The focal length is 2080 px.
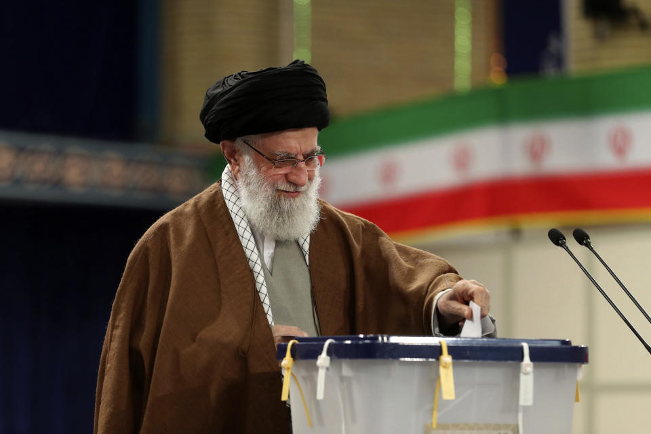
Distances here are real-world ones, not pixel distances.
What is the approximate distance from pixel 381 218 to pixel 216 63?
3892mm

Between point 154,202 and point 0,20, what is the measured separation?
193 centimetres

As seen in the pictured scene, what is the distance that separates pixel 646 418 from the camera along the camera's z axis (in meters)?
11.6

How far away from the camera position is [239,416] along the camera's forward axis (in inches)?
191

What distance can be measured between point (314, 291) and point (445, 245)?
27.7 ft

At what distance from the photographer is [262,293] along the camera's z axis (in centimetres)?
500

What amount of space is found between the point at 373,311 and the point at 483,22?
1304 centimetres

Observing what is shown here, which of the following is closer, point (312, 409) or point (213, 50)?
point (312, 409)

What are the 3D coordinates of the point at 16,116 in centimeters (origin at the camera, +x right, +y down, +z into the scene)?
(-241, -79, 1625)

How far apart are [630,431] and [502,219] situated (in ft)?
4.64

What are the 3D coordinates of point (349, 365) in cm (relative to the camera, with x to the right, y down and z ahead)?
(4, 28, 388)

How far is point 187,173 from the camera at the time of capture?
55.4 ft

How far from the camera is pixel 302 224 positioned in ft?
17.1

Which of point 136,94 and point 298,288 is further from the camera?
point 136,94

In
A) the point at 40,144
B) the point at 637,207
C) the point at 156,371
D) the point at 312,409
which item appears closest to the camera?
the point at 312,409

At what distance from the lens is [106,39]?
17328 millimetres

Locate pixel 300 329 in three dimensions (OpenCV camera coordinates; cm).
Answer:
(-6, 27, 503)

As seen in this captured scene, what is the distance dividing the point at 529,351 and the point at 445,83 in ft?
46.5

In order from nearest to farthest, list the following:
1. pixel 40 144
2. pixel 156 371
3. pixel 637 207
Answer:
pixel 156 371, pixel 637 207, pixel 40 144

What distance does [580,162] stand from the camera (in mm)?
11547

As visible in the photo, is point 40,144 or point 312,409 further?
point 40,144

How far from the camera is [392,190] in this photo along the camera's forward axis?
44.0 feet

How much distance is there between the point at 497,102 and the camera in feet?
39.6
